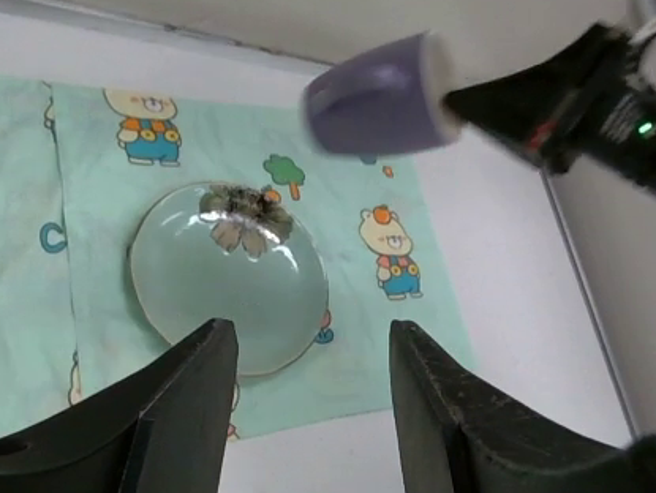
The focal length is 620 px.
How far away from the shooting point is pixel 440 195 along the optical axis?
0.815 meters

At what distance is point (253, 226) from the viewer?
63.4 centimetres

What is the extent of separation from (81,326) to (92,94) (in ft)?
0.783

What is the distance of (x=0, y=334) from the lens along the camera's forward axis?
18.89 inches

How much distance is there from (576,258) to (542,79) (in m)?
0.553

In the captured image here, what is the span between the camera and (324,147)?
0.466 meters

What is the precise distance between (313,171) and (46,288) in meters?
0.322

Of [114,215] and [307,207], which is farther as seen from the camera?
[307,207]

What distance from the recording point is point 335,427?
0.596 m

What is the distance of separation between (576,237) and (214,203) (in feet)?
2.009

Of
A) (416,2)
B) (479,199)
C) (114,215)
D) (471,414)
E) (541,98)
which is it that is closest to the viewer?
(471,414)

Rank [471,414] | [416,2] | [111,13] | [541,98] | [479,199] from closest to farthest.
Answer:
[471,414] → [541,98] → [111,13] → [416,2] → [479,199]

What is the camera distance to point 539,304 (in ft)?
2.720

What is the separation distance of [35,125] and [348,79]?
317 millimetres

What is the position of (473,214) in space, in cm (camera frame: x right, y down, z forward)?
(19.6, -4.3, 83.3)

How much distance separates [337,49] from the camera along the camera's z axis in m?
0.812

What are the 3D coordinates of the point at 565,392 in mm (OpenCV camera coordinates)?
(304, 187, 783)

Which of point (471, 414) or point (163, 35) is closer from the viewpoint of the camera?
point (471, 414)

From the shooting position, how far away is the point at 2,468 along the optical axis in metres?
0.061

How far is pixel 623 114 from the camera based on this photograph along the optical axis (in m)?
0.396

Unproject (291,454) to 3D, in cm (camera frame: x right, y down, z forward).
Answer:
(-3.3, 19.1, 56.2)

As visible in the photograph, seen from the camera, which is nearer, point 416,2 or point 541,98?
point 541,98

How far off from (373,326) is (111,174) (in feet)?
1.011
